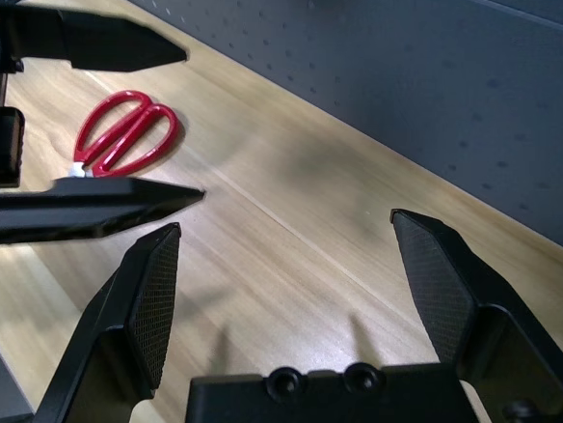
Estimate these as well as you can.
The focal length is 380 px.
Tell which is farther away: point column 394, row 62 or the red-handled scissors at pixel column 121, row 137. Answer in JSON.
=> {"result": "red-handled scissors at pixel column 121, row 137"}
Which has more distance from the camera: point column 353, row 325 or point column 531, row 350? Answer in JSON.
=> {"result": "point column 353, row 325"}
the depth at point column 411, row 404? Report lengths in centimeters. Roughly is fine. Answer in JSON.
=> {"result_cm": 6}
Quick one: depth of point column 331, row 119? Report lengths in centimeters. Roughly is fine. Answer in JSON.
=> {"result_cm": 29}
